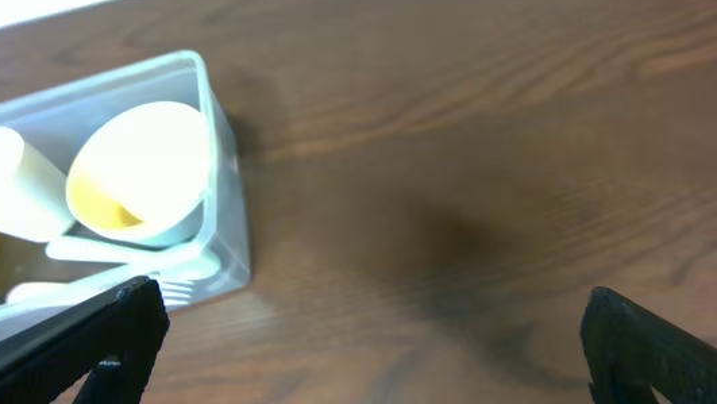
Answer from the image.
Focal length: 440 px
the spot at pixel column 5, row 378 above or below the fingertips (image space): below
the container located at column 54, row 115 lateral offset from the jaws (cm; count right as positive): -26.3
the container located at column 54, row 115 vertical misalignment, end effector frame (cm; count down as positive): 4.6
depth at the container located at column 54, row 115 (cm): 36.2
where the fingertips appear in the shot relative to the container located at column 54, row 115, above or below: below
